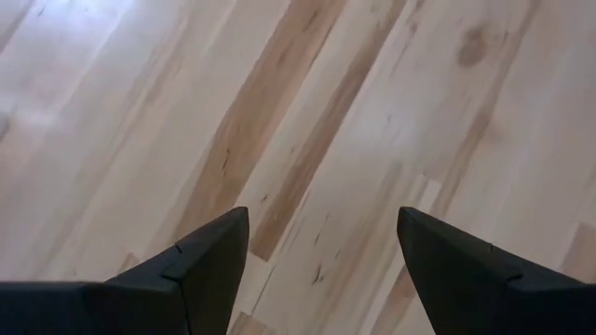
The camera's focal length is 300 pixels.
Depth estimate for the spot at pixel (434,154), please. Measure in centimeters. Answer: Depth: 22.9 cm.
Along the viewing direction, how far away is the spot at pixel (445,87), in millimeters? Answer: Somewhere near 236 mm.
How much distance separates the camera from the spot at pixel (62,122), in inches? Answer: 10.2 in, roughly.
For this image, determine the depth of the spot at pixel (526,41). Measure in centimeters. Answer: Around 23.7 cm.
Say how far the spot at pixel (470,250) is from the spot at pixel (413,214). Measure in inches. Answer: About 1.1 in, straight-line.
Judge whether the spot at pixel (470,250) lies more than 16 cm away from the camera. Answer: no
